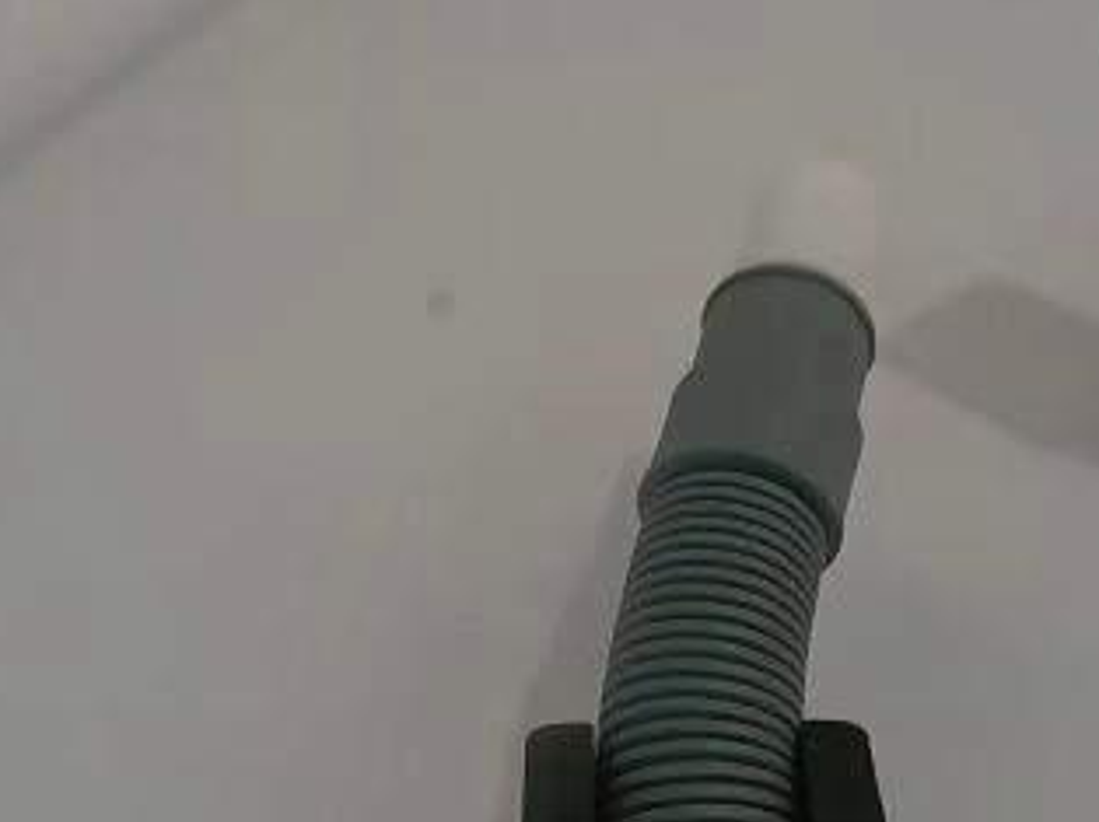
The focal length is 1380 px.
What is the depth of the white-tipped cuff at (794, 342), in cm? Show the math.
Real size ≈ 2.2 cm
Opposite edges: (701, 313), (868, 366)
Apparent size = √((868 - 701)² + (366 - 313)²) = 175 px
Distance = focal length × real size / apparent size = 1380 × 2.2 / 175 = 17.3 cm
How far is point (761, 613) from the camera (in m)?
0.151
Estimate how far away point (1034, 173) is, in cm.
27.6
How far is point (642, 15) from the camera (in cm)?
32.9
